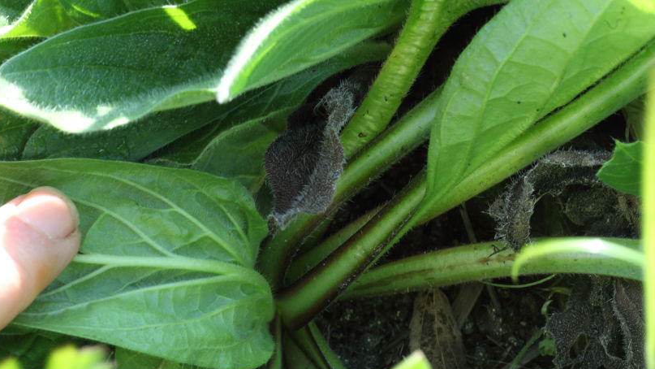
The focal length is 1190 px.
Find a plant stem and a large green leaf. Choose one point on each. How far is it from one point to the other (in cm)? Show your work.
Plant stem: pixel (482, 267), depth ≈ 29.3 cm
Large green leaf: pixel (124, 258), depth ≈ 25.7 cm
Difference in the image plane ≈ 8.4 cm
Depth difference = 29.3 - 25.7 = 3.6 cm
Total distance = sqrt(difference in the image plane^2 + depth difference^2) = sqrt(8.4^2 + 3.6^2) = 9.1 cm
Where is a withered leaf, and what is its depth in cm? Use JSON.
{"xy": [592, 359], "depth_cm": 29.1}
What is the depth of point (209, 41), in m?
0.257
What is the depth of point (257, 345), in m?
0.270
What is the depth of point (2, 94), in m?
0.230
